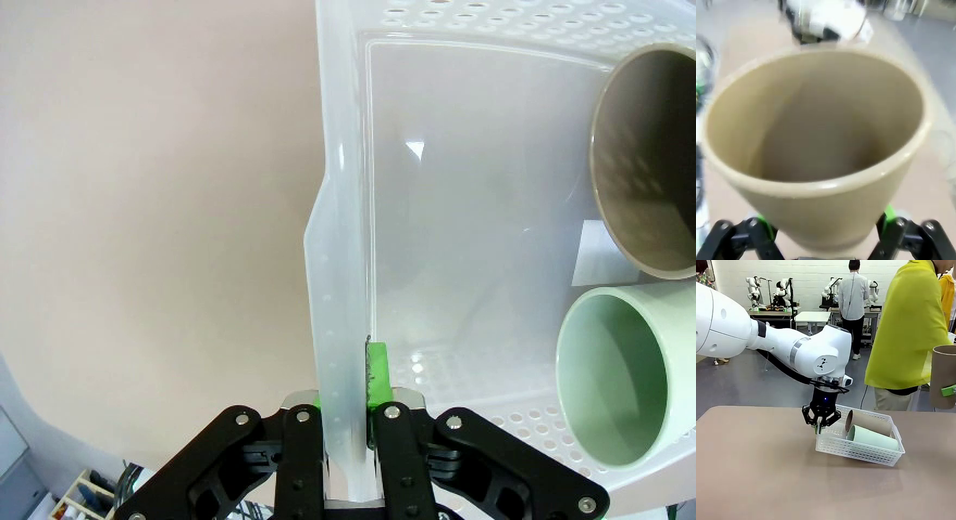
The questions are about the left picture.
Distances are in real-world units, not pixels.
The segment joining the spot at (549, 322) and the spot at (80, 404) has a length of 49.8 cm.
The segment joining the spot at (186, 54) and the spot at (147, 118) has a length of 5.0 cm.
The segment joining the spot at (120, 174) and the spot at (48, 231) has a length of 11.9 cm.
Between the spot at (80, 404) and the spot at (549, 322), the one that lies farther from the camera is the spot at (80, 404).
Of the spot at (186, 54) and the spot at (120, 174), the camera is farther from the spot at (120, 174).
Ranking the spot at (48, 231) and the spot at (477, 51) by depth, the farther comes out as the spot at (48, 231).
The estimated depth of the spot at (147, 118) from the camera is 22.0 cm.
